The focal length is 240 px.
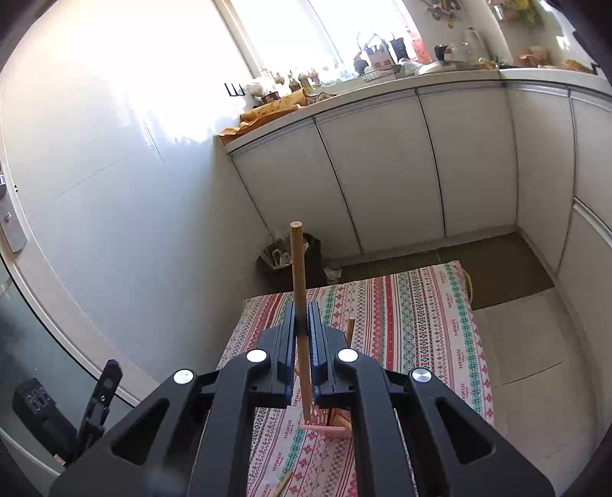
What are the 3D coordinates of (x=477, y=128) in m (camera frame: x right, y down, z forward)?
(0.653, -0.467, 0.607)

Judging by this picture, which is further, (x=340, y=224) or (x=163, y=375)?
(x=340, y=224)

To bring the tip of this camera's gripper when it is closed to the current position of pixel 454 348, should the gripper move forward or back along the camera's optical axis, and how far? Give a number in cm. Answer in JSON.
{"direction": "forward", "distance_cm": 21.7}

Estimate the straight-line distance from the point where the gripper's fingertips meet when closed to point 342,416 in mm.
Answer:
238

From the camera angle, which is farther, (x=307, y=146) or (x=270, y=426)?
(x=307, y=146)

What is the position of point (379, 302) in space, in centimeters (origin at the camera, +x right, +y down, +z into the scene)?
(17.7, 11.3, 51.7)

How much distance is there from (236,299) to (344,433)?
0.65m

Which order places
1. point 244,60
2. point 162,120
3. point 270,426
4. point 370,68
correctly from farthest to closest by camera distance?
point 244,60
point 370,68
point 162,120
point 270,426

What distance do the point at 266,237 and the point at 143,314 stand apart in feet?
2.31

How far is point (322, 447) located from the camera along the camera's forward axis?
29.8cm

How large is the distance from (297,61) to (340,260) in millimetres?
1244

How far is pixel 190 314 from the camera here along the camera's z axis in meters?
0.64

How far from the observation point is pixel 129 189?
1.639 feet

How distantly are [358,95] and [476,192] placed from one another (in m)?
0.60

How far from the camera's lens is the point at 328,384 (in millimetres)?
64

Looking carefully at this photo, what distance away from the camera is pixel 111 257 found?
43.3 centimetres

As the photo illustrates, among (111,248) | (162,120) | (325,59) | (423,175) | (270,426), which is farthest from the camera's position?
(325,59)

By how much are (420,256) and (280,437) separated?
0.95 m

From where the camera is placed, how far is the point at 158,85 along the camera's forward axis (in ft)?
1.88

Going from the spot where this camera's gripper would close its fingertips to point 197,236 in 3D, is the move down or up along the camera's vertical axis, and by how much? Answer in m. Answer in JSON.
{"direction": "up", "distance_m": 0.090}

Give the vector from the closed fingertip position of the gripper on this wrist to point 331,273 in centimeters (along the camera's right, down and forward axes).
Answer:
(14.2, 6.2, 101.8)

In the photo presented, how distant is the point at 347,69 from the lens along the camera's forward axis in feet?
3.48

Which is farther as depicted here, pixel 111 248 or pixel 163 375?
pixel 163 375

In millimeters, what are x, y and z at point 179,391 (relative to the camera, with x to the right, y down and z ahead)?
(-33, 38, 50)

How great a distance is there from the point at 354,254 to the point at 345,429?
0.90 m

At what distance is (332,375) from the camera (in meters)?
0.07

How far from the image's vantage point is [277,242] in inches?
41.46
